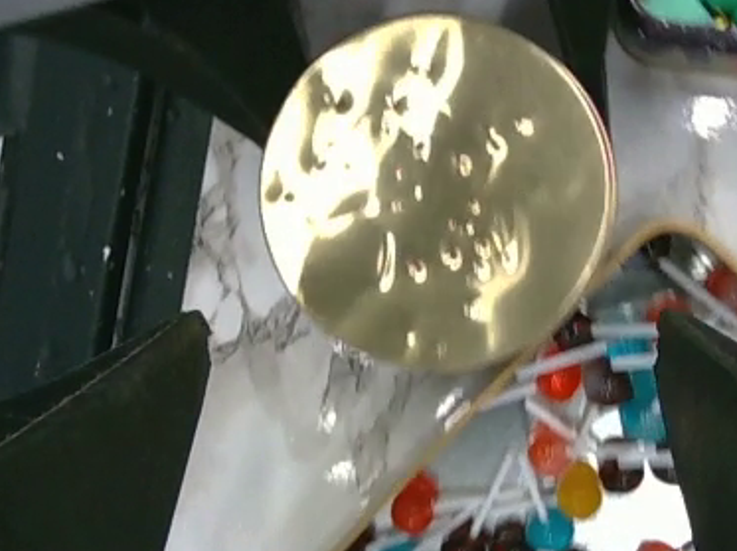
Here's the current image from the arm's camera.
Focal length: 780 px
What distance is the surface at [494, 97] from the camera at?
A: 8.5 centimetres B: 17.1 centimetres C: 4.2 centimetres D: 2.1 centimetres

B: 17.1 centimetres

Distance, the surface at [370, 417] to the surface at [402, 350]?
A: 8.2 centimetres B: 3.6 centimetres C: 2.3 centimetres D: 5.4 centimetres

A: 8.2 centimetres

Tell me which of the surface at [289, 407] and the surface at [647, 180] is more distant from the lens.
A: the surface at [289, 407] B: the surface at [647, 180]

A: the surface at [289, 407]

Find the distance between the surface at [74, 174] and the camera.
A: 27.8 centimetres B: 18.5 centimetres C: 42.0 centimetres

A: 27.8 centimetres

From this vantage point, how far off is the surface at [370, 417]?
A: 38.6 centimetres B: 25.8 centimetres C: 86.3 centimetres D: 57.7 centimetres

B: 25.8 centimetres

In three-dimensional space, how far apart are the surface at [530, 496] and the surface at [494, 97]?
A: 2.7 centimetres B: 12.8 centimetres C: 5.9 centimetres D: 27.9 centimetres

B: 12.8 centimetres

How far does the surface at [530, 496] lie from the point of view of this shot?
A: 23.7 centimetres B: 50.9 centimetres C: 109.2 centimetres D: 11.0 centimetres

A: 23.7 centimetres

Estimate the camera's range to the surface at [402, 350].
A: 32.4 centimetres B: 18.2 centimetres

B: 18.2 centimetres

